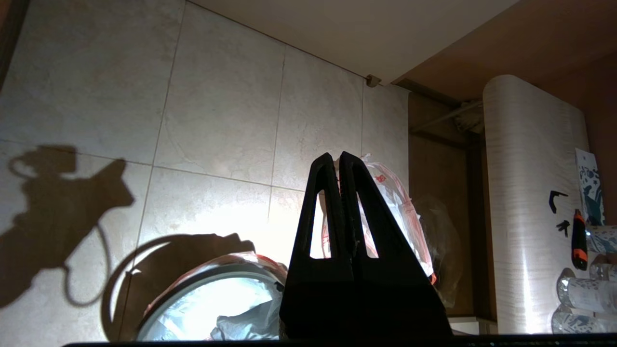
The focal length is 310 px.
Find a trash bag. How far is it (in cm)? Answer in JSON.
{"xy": [440, 233], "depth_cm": 106.3}
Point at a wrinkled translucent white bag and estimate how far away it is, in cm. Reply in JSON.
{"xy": [388, 183], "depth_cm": 83.8}
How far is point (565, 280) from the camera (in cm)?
72.3
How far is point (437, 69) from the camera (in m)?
1.118
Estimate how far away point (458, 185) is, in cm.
126.0
